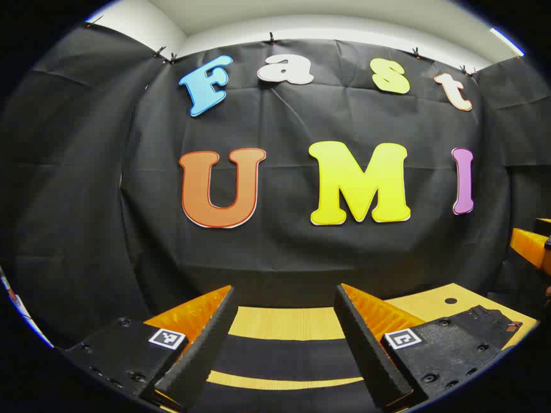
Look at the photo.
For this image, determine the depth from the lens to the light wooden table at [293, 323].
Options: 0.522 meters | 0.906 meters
0.522 meters
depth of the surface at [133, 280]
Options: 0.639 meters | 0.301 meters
0.639 meters
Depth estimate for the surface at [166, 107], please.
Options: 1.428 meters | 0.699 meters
0.699 meters
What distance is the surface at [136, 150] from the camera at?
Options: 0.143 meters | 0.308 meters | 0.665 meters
0.665 meters
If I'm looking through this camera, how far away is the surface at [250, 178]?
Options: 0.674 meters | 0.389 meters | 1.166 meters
0.674 meters
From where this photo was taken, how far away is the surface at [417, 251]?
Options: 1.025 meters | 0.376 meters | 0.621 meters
0.621 meters
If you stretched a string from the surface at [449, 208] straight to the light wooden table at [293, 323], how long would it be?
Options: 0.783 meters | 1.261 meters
0.783 meters
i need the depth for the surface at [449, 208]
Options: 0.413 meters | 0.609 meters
0.609 meters
